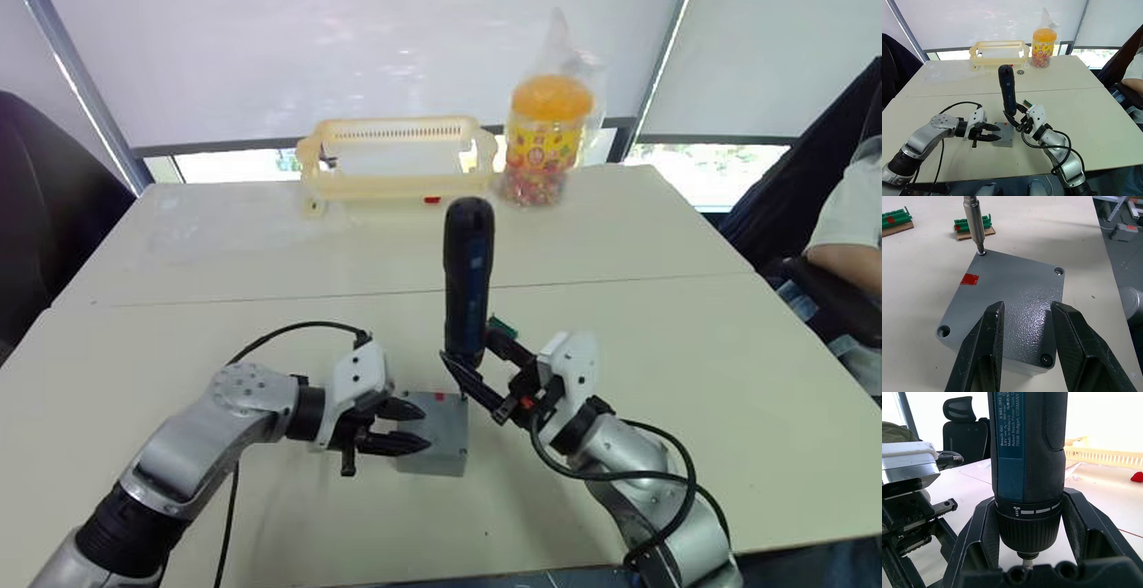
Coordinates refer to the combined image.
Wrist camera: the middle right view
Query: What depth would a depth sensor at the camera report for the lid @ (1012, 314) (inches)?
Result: Approximately 4 inches.
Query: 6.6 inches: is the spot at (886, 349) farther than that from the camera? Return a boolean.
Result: False
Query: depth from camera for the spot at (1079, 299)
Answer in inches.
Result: Approximately 6 inches.
